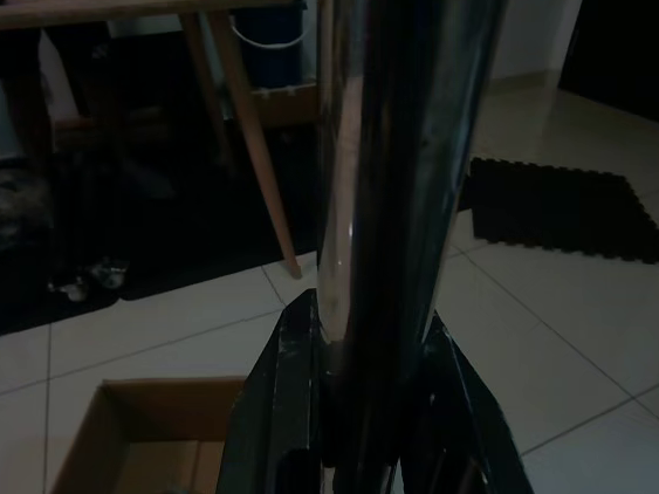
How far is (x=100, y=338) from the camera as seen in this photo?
95.8 cm

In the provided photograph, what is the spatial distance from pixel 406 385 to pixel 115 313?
1077mm

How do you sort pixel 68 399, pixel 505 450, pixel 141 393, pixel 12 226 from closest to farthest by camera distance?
pixel 505 450
pixel 141 393
pixel 68 399
pixel 12 226

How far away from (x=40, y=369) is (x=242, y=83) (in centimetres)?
69.1

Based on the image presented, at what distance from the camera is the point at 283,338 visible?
0.075 metres

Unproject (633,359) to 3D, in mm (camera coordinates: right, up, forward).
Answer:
(595, -221, 908)

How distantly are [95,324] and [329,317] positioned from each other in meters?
1.068

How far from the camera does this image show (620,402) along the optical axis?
2.758 feet

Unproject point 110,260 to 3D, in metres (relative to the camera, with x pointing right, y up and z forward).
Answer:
(-0.502, -0.031, 1.047)

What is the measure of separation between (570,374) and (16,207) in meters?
1.351

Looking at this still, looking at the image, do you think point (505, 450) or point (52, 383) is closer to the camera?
point (505, 450)

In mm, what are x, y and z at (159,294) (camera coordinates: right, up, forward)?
(-396, -111, 1068)

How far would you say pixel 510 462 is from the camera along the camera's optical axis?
6.1 cm

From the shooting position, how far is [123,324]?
98.9cm

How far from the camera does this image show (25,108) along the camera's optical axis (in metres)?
1.189

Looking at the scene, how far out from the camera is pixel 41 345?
0.939 m

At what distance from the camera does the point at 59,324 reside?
0.988 m

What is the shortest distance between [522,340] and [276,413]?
98.8 centimetres

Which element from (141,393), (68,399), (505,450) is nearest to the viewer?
(505,450)

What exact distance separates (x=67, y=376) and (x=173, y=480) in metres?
0.339

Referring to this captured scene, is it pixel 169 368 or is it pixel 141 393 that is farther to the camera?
pixel 169 368

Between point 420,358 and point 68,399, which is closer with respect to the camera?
point 420,358

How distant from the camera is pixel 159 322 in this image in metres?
0.996
